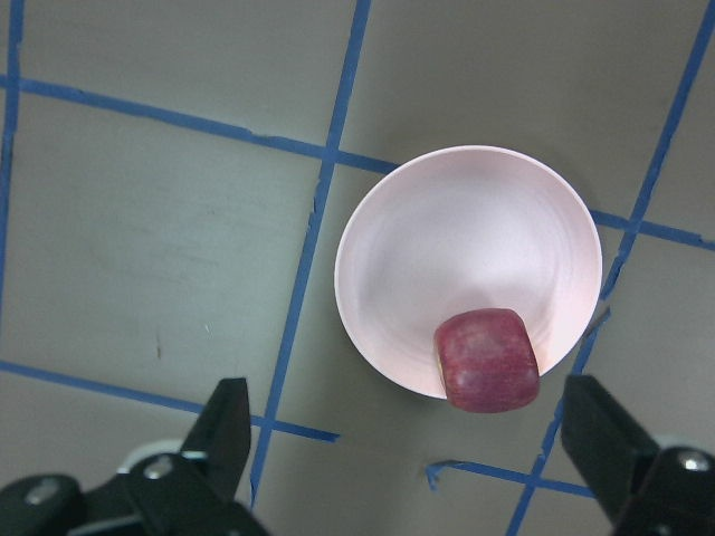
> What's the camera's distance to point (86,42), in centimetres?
37.2 centimetres
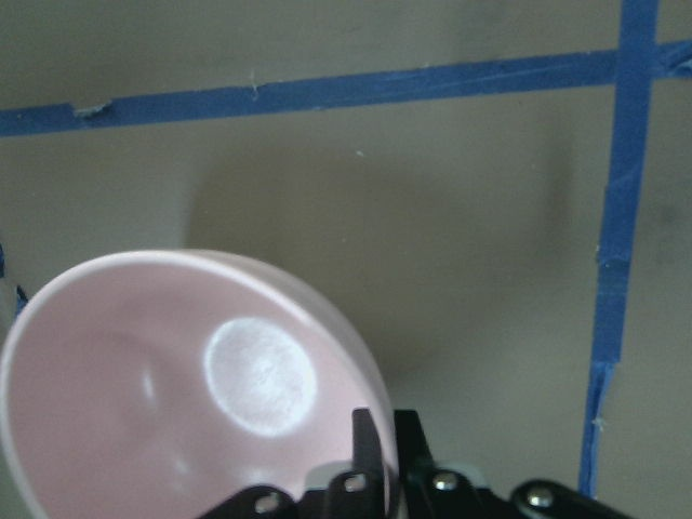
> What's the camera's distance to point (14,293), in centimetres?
21.6 centimetres
